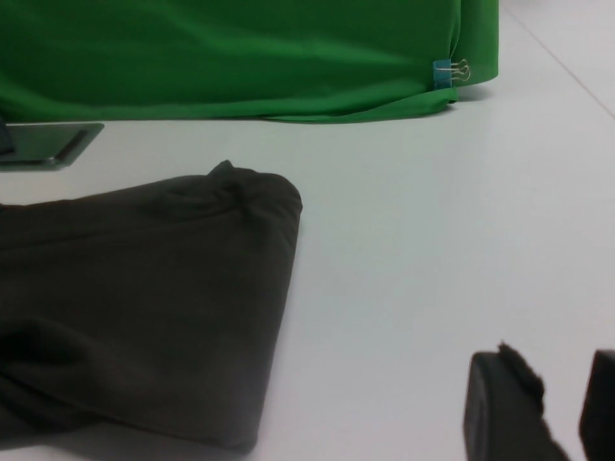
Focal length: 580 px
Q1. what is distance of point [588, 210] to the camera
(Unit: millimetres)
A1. 418 mm

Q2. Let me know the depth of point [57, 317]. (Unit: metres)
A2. 0.327 m

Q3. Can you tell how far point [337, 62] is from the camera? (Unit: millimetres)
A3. 631 mm

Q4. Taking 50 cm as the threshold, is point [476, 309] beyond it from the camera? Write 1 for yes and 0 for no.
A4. 0

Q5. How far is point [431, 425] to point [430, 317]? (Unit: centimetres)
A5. 7.8 cm

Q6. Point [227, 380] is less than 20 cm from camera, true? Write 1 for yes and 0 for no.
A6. 0

